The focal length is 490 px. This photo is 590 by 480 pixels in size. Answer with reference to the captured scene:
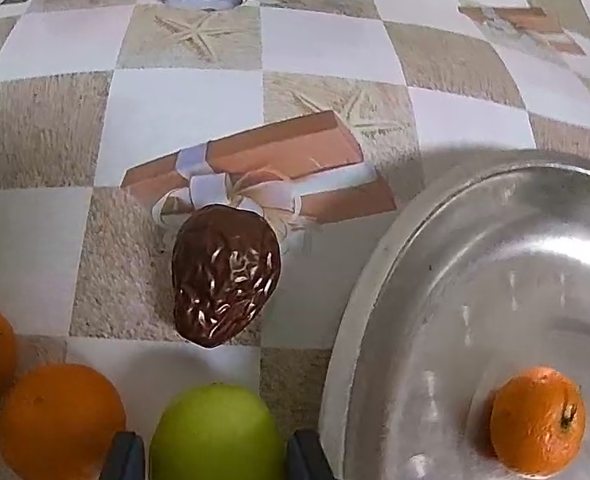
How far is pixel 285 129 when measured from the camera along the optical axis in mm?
199

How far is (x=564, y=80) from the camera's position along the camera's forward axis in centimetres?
25.4

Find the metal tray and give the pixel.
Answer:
(563, 258)

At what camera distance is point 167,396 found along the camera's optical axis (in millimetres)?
148

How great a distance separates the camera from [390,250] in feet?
0.486

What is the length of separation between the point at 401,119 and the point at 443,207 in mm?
64

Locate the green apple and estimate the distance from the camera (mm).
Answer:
(217, 474), 105 mm

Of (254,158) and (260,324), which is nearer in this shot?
(260,324)

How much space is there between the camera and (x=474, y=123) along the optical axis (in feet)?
0.708

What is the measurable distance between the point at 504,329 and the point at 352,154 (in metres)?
0.092

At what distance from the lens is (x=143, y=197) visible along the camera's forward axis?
181 millimetres

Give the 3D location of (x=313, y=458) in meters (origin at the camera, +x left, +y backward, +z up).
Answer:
(-0.005, -0.101, -0.048)

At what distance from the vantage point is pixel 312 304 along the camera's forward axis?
170mm

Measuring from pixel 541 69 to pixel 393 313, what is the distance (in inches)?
7.93

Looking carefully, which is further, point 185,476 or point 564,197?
point 564,197

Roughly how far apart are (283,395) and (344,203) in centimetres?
7.7

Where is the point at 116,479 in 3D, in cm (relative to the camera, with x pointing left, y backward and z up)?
(3.6, -8.6, -4.9)

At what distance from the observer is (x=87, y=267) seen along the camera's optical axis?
0.165 metres

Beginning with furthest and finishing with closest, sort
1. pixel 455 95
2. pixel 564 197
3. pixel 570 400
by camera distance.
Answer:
pixel 455 95 > pixel 564 197 > pixel 570 400
